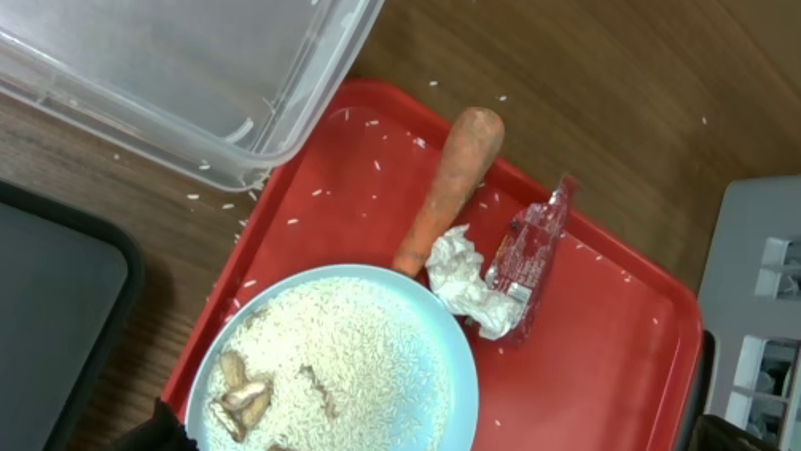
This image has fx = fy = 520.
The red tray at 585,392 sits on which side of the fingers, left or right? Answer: Right
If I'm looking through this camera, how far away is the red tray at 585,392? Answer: 43.0 cm
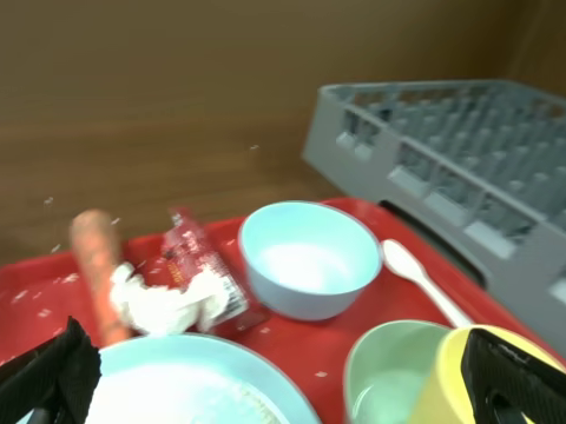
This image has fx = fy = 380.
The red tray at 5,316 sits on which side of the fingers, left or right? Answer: Left
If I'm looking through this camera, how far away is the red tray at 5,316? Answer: 27.5 cm
